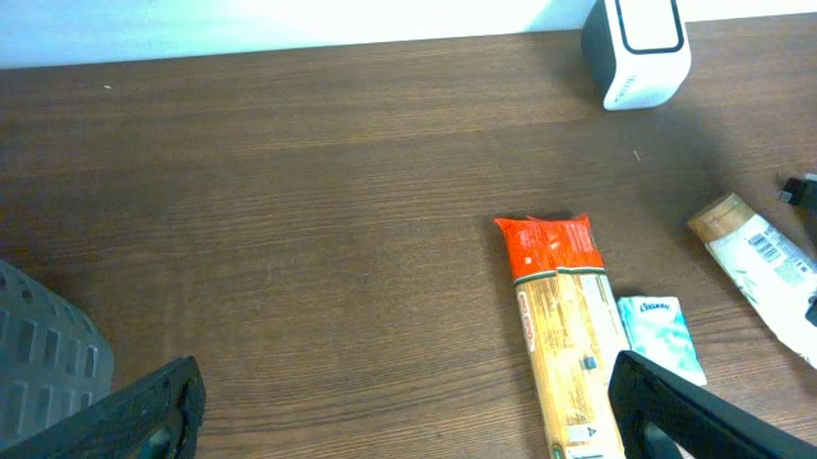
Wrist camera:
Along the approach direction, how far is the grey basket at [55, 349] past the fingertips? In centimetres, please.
12.8 centimetres
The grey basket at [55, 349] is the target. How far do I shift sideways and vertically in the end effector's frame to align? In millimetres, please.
left: 224 millimetres and down: 109 millimetres
